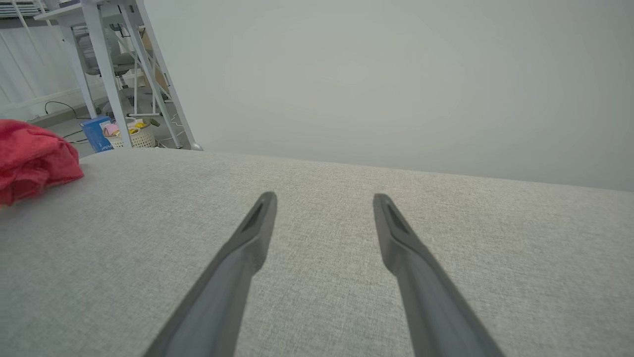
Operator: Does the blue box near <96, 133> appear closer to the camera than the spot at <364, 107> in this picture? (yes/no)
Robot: No.
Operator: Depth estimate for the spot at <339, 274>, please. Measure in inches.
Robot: 7
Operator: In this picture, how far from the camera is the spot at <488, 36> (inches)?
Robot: 14
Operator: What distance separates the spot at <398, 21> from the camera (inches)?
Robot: 16
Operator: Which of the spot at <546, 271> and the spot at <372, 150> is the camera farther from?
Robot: spot at <372, 150>
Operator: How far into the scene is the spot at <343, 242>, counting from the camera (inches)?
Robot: 8
